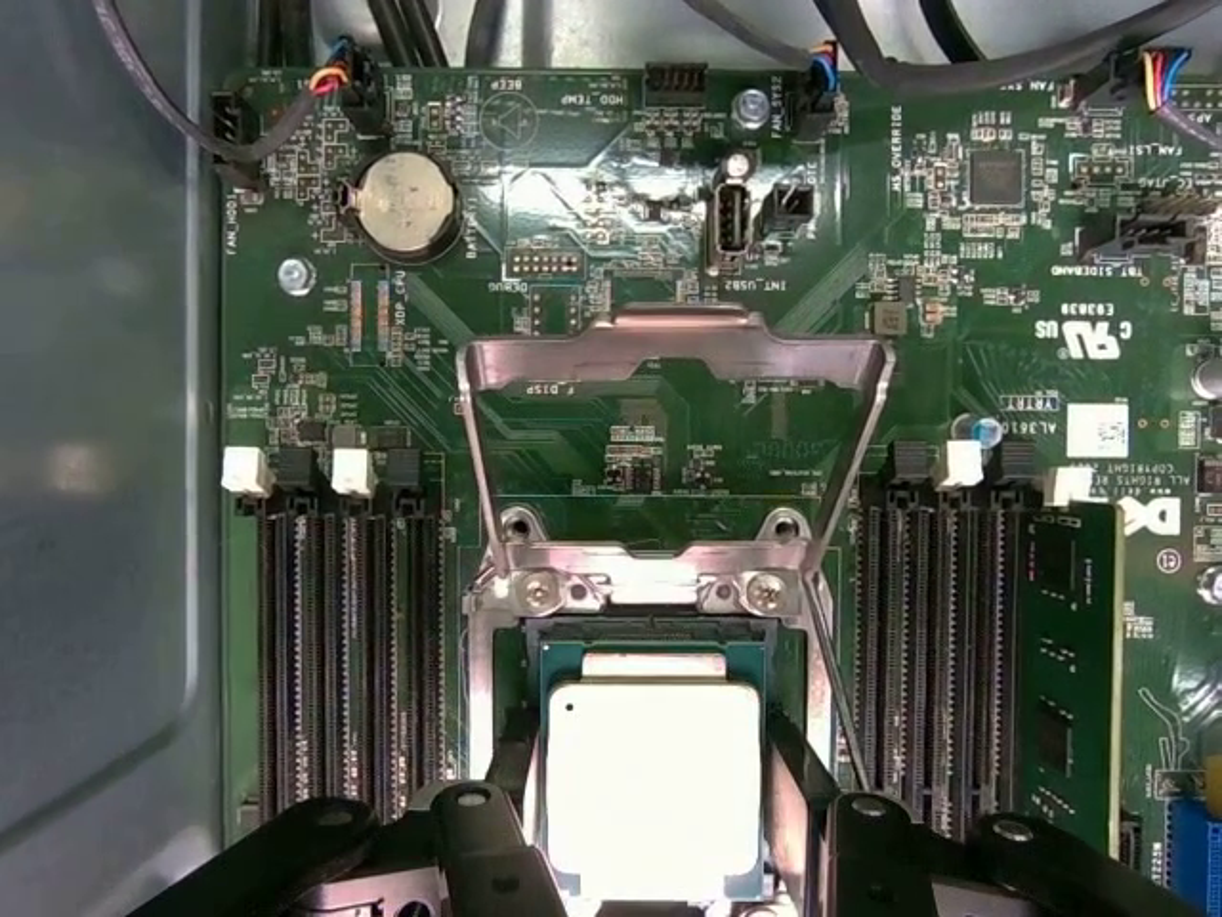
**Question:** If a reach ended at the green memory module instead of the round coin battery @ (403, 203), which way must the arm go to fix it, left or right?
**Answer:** left

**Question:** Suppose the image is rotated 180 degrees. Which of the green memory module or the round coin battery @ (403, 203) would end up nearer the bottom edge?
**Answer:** the round coin battery

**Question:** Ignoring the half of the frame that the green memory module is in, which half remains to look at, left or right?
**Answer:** left

